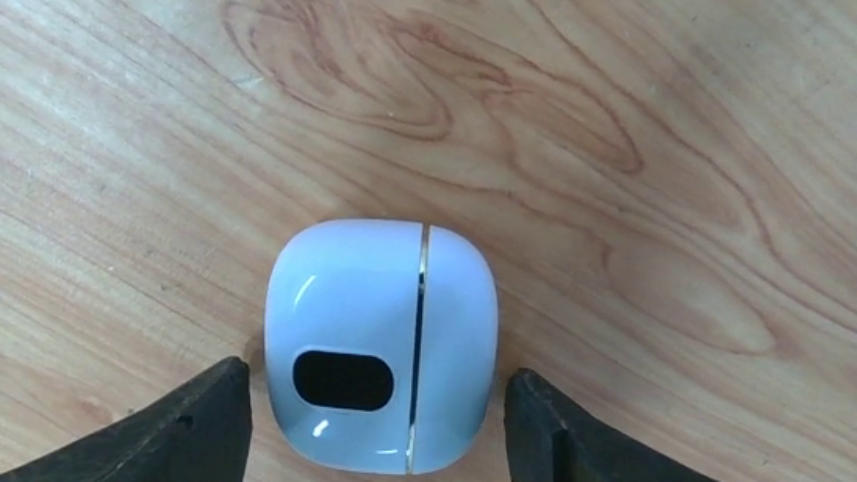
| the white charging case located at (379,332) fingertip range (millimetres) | 26 |
